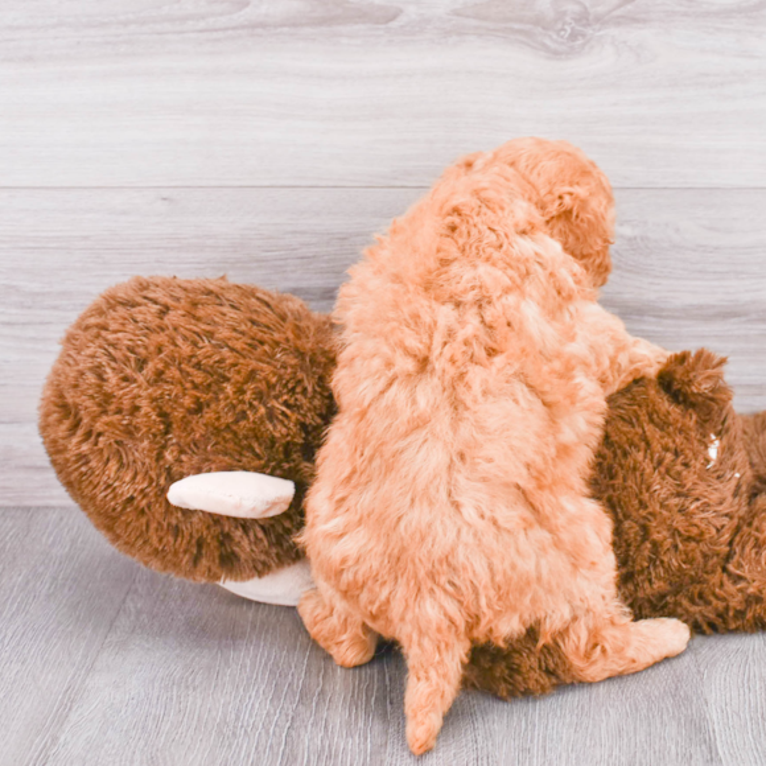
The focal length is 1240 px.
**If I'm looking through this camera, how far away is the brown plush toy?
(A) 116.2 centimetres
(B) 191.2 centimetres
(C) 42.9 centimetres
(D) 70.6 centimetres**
(D) 70.6 centimetres

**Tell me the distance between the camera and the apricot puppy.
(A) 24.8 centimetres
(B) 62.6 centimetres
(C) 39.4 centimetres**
(B) 62.6 centimetres

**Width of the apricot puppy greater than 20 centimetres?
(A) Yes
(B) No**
(B) No

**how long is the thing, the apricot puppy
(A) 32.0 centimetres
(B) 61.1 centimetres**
(A) 32.0 centimetres

